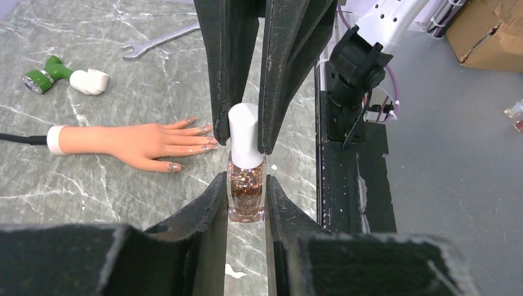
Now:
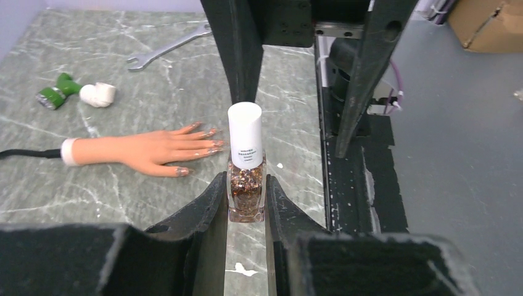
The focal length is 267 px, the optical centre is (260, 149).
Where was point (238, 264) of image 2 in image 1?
[227, 266]
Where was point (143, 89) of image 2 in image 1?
[137, 79]
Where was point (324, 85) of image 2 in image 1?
[323, 89]
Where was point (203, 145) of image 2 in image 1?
[198, 142]
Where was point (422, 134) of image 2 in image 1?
[416, 144]
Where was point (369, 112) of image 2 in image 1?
[365, 119]
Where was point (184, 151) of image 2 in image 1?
[177, 146]
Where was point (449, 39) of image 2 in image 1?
[446, 52]
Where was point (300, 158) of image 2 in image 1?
[294, 161]
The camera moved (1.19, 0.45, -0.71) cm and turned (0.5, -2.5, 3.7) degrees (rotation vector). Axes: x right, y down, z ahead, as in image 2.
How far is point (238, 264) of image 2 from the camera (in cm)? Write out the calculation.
Match in image 1: (227, 266)
Lens distortion: small
Without the rotation = (227, 266) rotated by (-0.5, 2.5, -3.7) degrees = (246, 270)
Shift in x = 246 - 238 = 8 px, too small to triangulate
Estimated depth ≈ 38.6 cm
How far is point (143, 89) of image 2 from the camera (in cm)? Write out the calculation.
Match in image 1: (137, 79)
Lens distortion: small
Without the rotation = (137, 79) rotated by (-0.5, 2.5, -3.7) degrees = (147, 90)
Shift in x = 147 - 143 = 4 px, too small to triangulate
Estimated depth ≈ 55.2 cm
